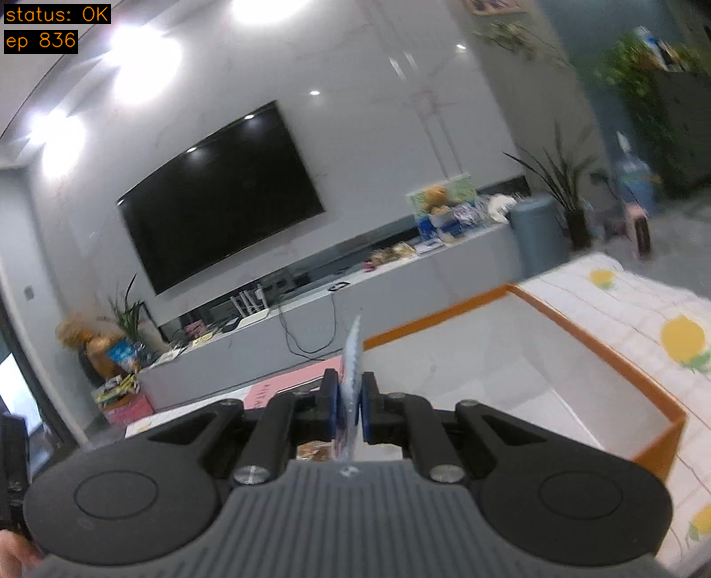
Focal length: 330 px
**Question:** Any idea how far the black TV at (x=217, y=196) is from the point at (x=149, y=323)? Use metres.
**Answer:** 1.00

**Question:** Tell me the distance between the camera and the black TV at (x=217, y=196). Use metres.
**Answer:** 1.64

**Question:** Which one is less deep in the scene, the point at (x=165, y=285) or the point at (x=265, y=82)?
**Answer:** point at (x=265, y=82)

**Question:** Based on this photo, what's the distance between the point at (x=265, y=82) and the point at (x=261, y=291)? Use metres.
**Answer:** 1.19

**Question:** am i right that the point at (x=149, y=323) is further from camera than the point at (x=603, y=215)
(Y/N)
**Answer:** Y

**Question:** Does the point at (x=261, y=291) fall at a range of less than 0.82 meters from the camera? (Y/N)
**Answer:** N

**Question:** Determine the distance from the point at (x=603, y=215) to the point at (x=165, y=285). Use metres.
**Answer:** 2.78

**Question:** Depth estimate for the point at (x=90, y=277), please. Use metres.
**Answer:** 1.87

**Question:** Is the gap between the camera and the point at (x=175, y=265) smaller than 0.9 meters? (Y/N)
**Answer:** N

